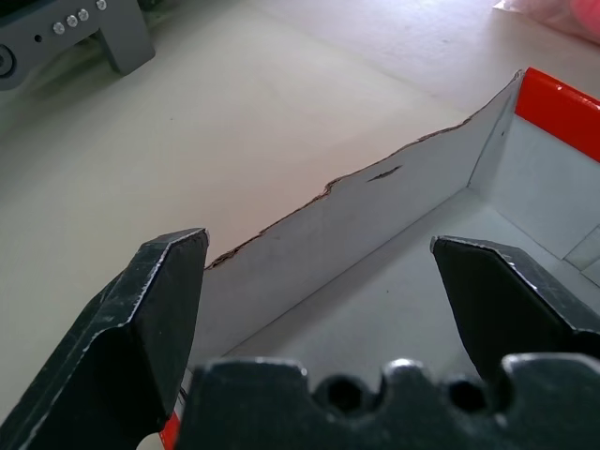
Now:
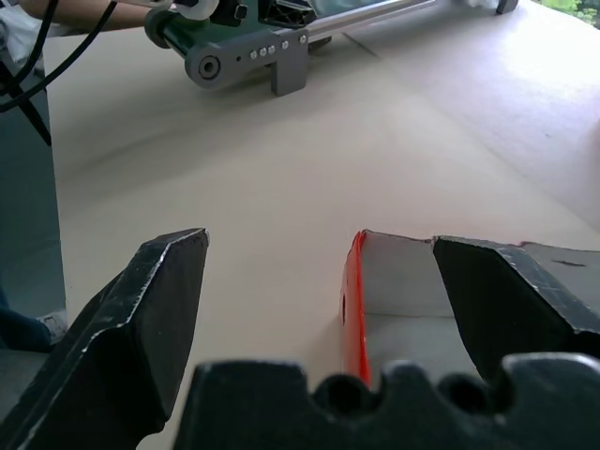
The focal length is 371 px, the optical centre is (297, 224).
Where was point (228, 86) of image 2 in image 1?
[55, 78]
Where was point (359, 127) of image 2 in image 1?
[231, 88]
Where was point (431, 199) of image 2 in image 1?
[335, 154]
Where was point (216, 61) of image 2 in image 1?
[5, 51]
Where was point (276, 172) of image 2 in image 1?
[136, 175]
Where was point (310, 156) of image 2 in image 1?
[177, 141]
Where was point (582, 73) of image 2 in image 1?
out of view
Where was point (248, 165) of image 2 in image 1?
[99, 177]
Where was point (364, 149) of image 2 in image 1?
[242, 114]
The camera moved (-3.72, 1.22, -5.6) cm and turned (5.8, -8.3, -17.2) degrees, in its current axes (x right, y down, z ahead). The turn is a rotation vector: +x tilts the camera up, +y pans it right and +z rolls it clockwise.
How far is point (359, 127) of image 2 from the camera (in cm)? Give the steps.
In image 1: (231, 88)
Lens distortion: small
Corrected for the turn = (231, 88) rotated by (-5.8, 8.3, 17.2) degrees = (322, 125)
Shift in x = 322 - 359 = -37 px
Pixels from centre = 322 - 297 = 25 px
Depth = (focal length × move right - pixels from centre × move ahead) / shift = (371 × (-3.72) - 25 × (-5.6)) / (-37) = (-1380.12 - (-140)) / (-37) = -1240.12 / (-37) = 33.5 cm
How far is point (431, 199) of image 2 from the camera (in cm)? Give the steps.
In image 1: (335, 154)
Lens distortion: small
Corrected for the turn = (335, 154) rotated by (-5.8, 8.3, 17.2) degrees = (403, 213)
Shift in x = 403 - 431 = -28 px
Pixels from centre = 403 - 297 = 106 px
Depth = (focal length × move right - pixels from centre × move ahead) / shift = (371 × (-3.72) - 106 × (-5.6)) / (-28) = (-1380.12 - (-593.6)) / (-28) = -786.52 / (-28) = 28.1 cm
